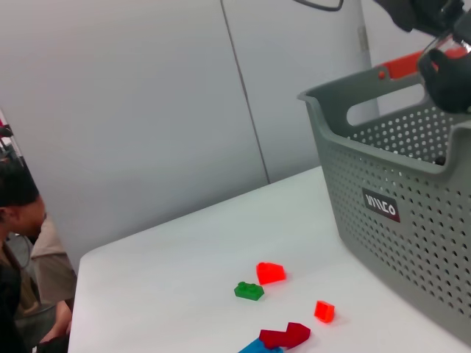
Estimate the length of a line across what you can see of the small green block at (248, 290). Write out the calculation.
True span: about 3.6 cm
Edges: (235, 288), (263, 294)
Apparent span = sqrt((263 - 235)^2 + (294 - 288)^2) = 29 px
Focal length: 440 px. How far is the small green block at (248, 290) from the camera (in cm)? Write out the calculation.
Depth = focal length * true span / apparent span = 440 * 3.6 / 29 = 54.6 cm
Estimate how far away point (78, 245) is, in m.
0.804
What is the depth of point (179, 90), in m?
0.795
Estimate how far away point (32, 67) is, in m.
0.717
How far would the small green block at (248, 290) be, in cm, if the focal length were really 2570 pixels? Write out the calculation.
Depth = focal length * true span / apparent span = 2570 * 3.6 / 29 = 319.0 cm
